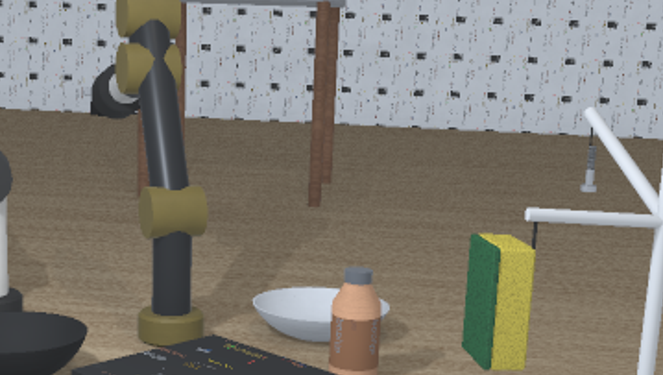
(1) The sponge at (497, 302) from the bottle at (355, 327), distance, in m? Answer in a sentence.
Solution: Measured in 3D, the distance from the sponge at (497, 302) to the bottle at (355, 327) is 0.25 meters.
(2) Assess if the surface at (154, 10) is at a larger distance from the camera than the sponge at (497, 302).
Solution: yep
(3) depth of the surface at (189, 252)
Measure in m. Answer in a sentence.
Solution: The surface at (189, 252) is at a depth of 1.21 meters.
(4) Along the viewing direction, how far away is the surface at (205, 351), in m? Answer in a sentence.
Solution: The surface at (205, 351) appears at a camera distance of 1.02 meters.
(5) Estimate how far from the lens the bowl at (10, 338) is. Measure in m. Answer in a sentence.
Solution: The camera's distance to the bowl at (10, 338) comes out to 1.12 meters.
(6) The bottle at (355, 327) is how far from the camera, in m? Answer in a sentence.
Solution: The distance from the camera to the bottle at (355, 327) is 1.09 meters.
(7) Of the surface at (331, 41) and the surface at (237, 326), which sits deeper in the scene? Answer in a sentence.
Solution: Measured from the camera, the farther of the surface at (331, 41) and the surface at (237, 326) is the surface at (331, 41).
(8) Estimate the real-world distance between the bowl at (10, 338) and the surface at (189, 252). Measure in m. Answer in a sentence.
Solution: The segment joining the bowl at (10, 338) and the surface at (189, 252) has a length of 0.23 meters.
